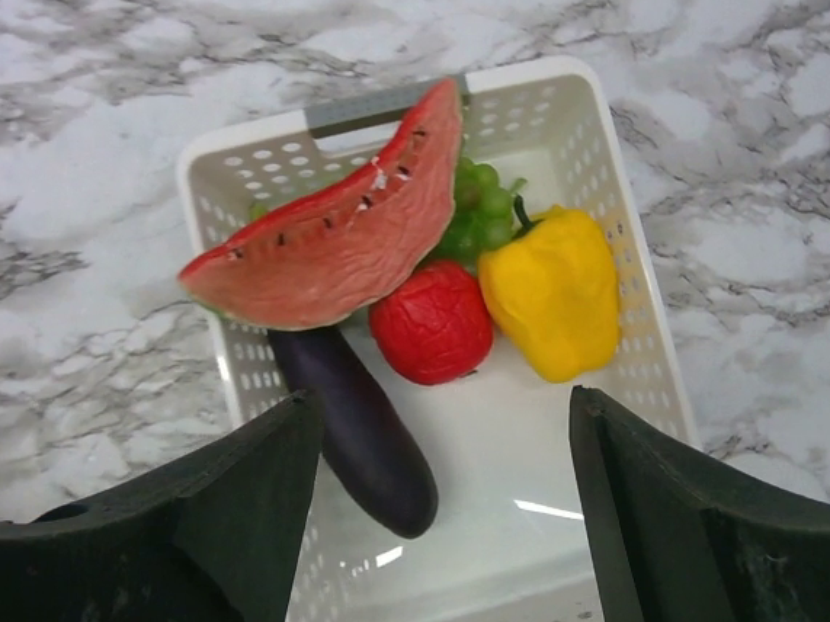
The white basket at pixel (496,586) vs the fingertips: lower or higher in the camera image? The white basket at pixel (496,586) is lower in the camera image.
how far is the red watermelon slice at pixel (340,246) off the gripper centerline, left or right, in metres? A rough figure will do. Maybe 0.05 m left.
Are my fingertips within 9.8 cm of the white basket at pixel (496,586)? No
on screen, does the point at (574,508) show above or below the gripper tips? The point at (574,508) appears below the gripper tips in the image.
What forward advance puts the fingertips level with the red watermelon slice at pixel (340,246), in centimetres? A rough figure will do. Approx. 12 cm.
